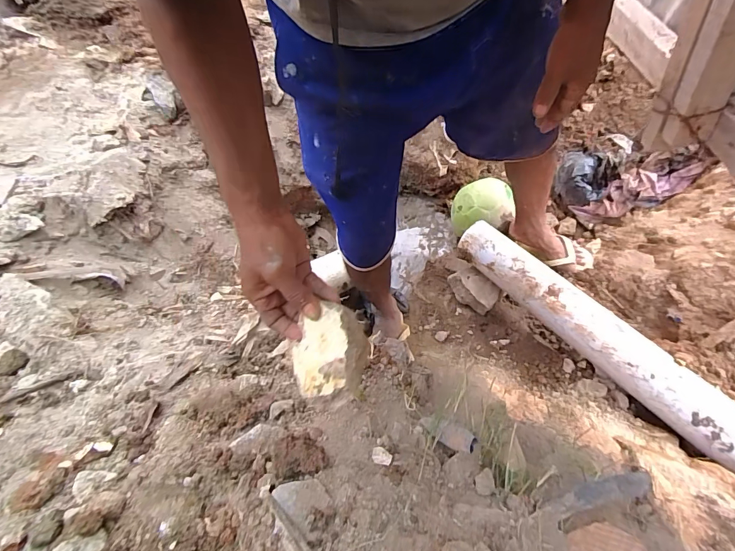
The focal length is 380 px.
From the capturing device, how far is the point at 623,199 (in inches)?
44.12

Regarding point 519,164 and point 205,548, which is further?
point 519,164

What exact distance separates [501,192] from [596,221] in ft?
1.011

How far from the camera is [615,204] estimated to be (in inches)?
44.13

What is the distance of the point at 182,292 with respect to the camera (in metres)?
0.846

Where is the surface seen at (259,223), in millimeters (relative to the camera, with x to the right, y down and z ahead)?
(-110, -53, 387)

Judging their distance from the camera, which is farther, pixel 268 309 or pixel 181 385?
pixel 181 385

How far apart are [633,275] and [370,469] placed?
2.912 feet

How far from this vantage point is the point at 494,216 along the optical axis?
1151 millimetres

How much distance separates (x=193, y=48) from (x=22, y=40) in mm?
1141

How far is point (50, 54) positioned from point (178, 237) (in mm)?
656

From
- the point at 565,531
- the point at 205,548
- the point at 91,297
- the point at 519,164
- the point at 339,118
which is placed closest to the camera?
the point at 205,548

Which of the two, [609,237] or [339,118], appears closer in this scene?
[339,118]

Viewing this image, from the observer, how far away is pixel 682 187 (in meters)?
1.091

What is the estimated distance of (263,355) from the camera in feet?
2.118

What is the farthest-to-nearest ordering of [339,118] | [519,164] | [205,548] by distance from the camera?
[519,164], [339,118], [205,548]

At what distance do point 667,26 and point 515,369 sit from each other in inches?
30.70

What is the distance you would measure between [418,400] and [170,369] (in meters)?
0.387

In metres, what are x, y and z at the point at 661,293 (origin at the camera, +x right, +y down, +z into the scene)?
(0.702, 0.043, 0.910)

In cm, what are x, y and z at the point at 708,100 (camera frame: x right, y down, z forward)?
(51.3, -26.4, 57.3)

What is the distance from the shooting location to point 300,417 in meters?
0.525

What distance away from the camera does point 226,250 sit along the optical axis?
3.108 ft

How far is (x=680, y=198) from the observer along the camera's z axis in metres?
1.068
